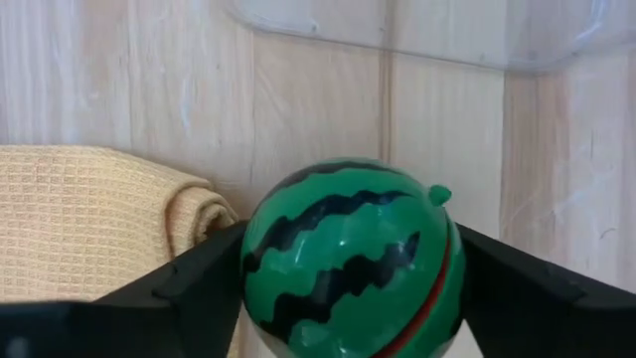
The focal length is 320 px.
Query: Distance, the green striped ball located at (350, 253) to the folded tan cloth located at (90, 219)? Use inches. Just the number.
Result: 3.6
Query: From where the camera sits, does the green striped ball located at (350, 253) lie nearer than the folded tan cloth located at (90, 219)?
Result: Yes.
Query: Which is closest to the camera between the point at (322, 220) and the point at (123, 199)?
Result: point at (322, 220)
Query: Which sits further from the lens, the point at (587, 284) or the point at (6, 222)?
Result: point at (6, 222)
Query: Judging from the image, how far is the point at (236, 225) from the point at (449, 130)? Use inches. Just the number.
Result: 3.4
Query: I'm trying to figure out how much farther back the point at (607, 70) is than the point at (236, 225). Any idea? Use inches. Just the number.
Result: 0.9
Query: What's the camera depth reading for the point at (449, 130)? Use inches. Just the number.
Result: 4.9
